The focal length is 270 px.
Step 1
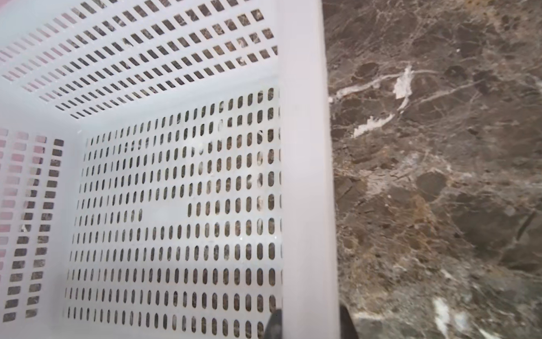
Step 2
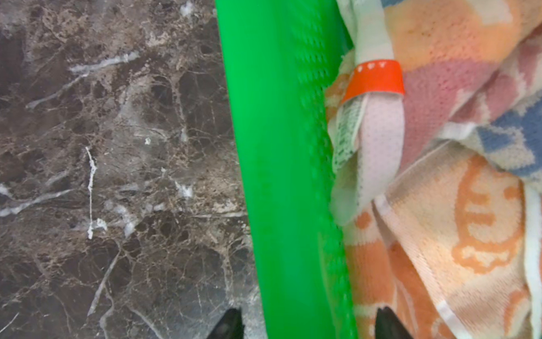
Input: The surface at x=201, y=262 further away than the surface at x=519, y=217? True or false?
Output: True.
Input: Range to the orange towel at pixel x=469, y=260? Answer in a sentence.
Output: The range from the camera to the orange towel at pixel x=469, y=260 is 11.2 cm.
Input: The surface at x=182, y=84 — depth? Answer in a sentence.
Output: The camera sees the surface at x=182, y=84 at a depth of 18.2 cm.
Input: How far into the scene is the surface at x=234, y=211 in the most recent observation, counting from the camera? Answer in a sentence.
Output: The z-distance from the camera to the surface at x=234, y=211 in the most recent observation is 17.7 cm.
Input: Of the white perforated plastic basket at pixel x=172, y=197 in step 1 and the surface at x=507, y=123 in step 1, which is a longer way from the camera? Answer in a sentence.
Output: Of the white perforated plastic basket at pixel x=172, y=197 in step 1 and the surface at x=507, y=123 in step 1, the one farther from the camera is the white perforated plastic basket at pixel x=172, y=197 in step 1.
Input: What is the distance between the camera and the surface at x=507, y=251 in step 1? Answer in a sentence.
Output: The distance from the camera to the surface at x=507, y=251 in step 1 is 12.9 cm.
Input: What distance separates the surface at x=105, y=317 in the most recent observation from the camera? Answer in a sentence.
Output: The camera is separated from the surface at x=105, y=317 in the most recent observation by 19.6 cm.
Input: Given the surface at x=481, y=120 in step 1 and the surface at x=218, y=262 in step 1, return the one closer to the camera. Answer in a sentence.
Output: Checking the surface at x=481, y=120 in step 1 against the surface at x=218, y=262 in step 1, the one with less depth is the surface at x=481, y=120 in step 1.
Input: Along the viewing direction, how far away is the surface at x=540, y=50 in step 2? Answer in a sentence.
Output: The surface at x=540, y=50 in step 2 sits 9.2 cm from the camera.
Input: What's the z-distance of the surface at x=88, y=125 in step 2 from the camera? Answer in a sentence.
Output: The surface at x=88, y=125 in step 2 sits 19.5 cm from the camera.
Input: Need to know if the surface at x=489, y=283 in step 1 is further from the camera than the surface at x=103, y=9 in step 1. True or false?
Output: False.
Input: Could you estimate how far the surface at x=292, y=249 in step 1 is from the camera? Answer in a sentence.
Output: The image puts the surface at x=292, y=249 in step 1 at a depth of 7.7 cm.
